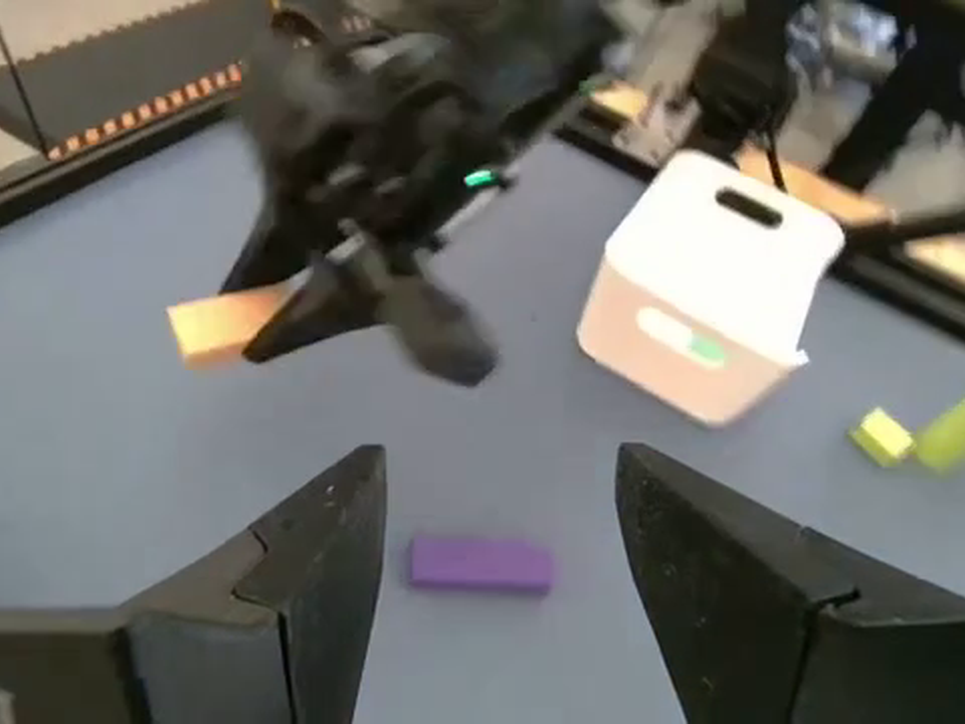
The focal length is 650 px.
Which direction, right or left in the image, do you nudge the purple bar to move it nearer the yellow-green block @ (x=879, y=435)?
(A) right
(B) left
(A) right
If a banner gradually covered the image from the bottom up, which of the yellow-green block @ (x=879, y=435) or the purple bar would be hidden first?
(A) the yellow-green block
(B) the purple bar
(B) the purple bar
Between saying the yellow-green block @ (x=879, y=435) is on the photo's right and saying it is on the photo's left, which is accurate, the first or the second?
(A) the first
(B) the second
(A) the first
